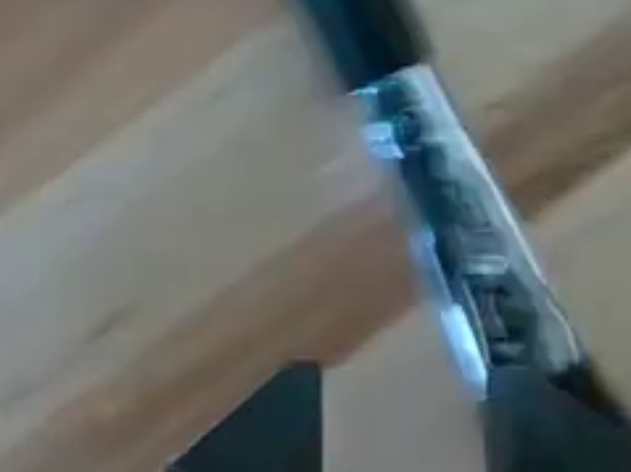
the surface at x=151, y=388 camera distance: 114 mm
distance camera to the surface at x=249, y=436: 81 mm
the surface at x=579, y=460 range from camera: 77 mm
